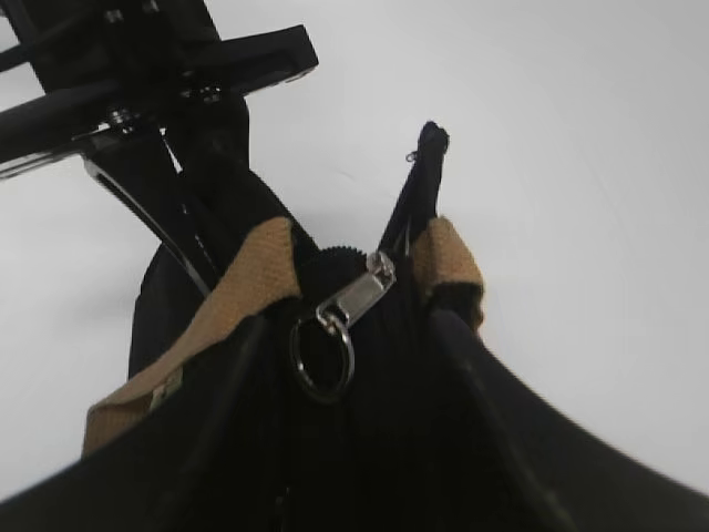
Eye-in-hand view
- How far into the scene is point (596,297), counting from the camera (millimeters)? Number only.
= 390
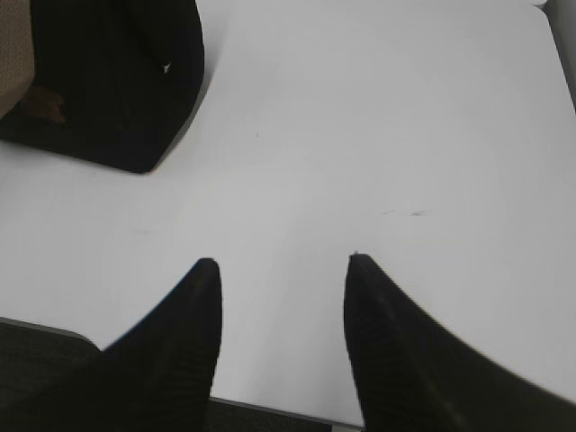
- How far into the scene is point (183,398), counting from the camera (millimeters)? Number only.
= 77
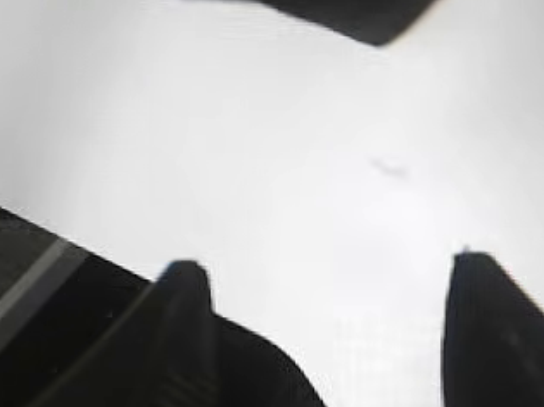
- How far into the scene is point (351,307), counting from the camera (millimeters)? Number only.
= 350
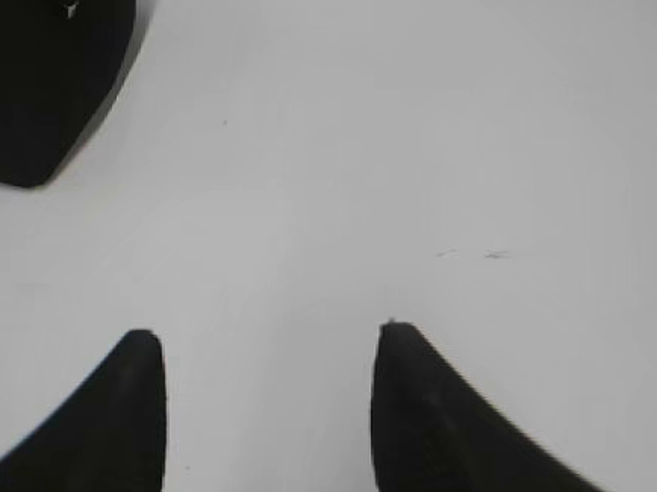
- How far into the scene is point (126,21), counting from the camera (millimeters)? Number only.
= 402
